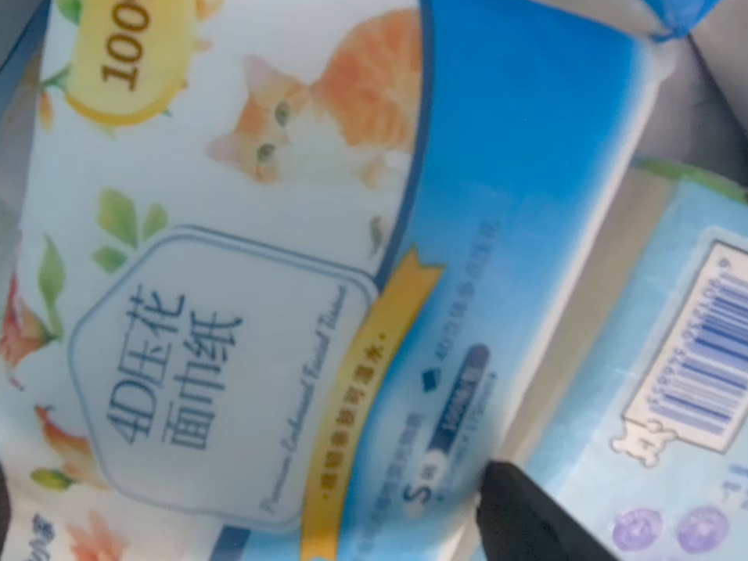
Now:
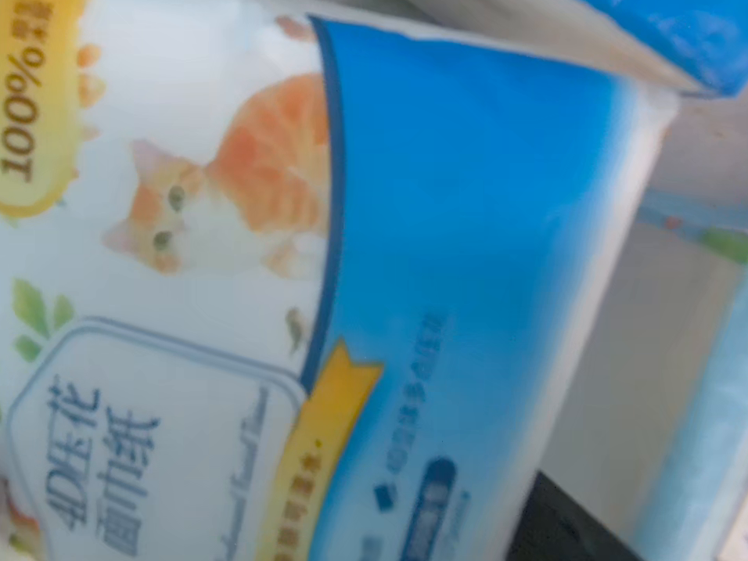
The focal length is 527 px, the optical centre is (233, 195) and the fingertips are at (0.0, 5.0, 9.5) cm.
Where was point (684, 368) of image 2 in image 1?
[618, 266]
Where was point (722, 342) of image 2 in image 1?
[653, 241]
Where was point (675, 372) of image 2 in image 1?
[610, 270]
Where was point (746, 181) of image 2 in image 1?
[653, 139]
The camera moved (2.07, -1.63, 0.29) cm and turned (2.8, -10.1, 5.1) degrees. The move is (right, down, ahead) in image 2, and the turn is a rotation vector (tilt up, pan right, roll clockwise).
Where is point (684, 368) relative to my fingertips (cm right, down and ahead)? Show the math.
In image 1: (618, 266)
Lens distortion: small
Corrected for the turn = (618, 266) rotated by (-2.8, 10.1, -5.1) degrees = (794, 261)
Shift in x = 794 − 684 = 110 px
Pixels from centre = 794 − 233 = 561 px
Depth = (focal length × move right − pixels from centre × move ahead) / shift = (527 × 2.07 − 561 × 0.29) / 110 = (1090.89 − 162.69) / 110 = 928.2 / 110 = 8.4 cm
Right of the camera ≈ 7.2 cm
Down from the camera ≈ 2.6 cm
From the fingertips = (right, down, depth) − fingertips = (7.2, 2.6, 8.4) − (0.0, 5.0, 9.5) = (7.2, -2.4, -1.1) cm
Between the fingers? no
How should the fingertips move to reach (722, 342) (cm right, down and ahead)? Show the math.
In image 1: (653, 241)
Lens distortion: small
Corrected for the turn = (653, 241) rotated by (-2.8, 10.1, -5.1) degrees = (839, 229)
Shift in x = 839 − 722 = 117 px
Pixels from centre = 839 − 233 = 606 px
Depth = (focal length × move right − pixels from centre × move ahead) / shift = (527 × 2.07 − 606 × 0.29) / 117 = (1090.89 − 175.74) / 117 = 915.15 / 117 = 7.8 cm
Right of the camera = (x − centre x) × depth / focal length = (722 − 233) × 7.8 / 527 = 7.2 cm
Down from the camera = (y − centre y) × depth / focal length = (342 − 195) × 7.8 / 527 = 2.2 cm
From the fingertips = (right, down, depth) − fingertips = (7.2, 2.2, 7.8) − (0.0, 5.0, 9.5) = (7.2, -2.8, -1.7) cm
Between the fingers? no
